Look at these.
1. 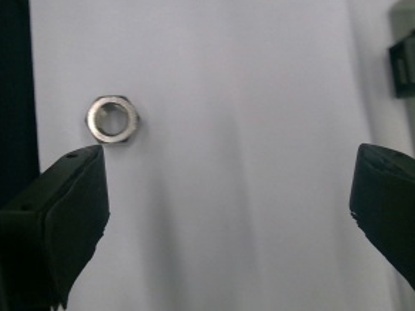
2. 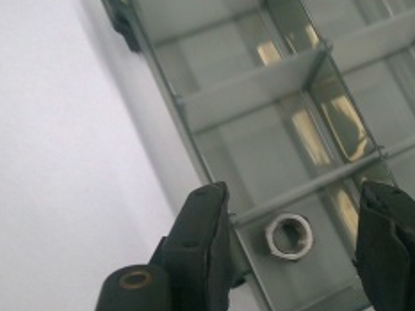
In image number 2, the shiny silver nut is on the right.
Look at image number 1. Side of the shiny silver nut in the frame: left.
